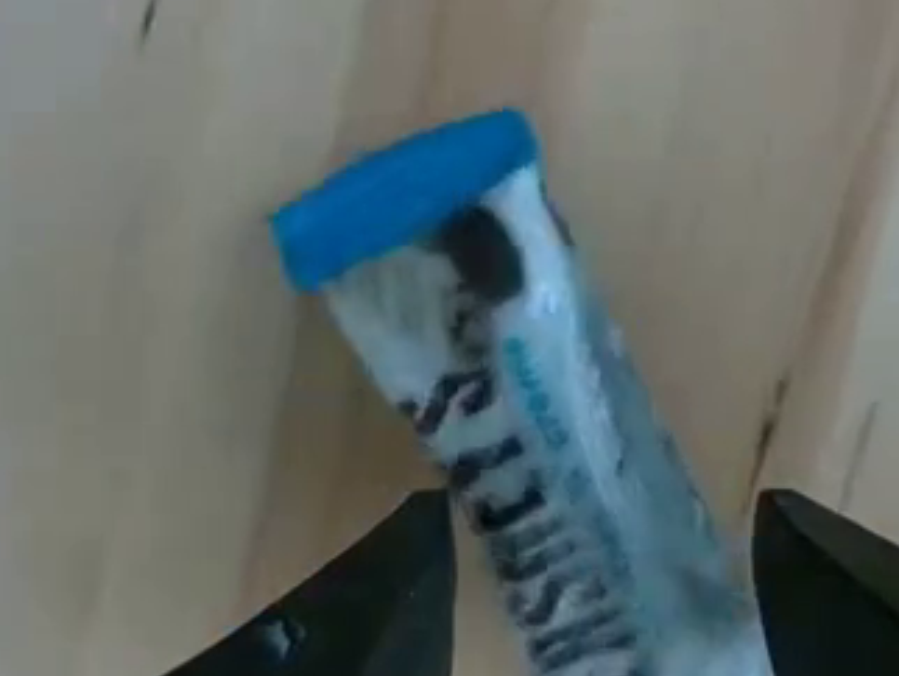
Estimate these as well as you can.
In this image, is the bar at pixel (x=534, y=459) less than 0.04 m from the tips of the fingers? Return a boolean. True
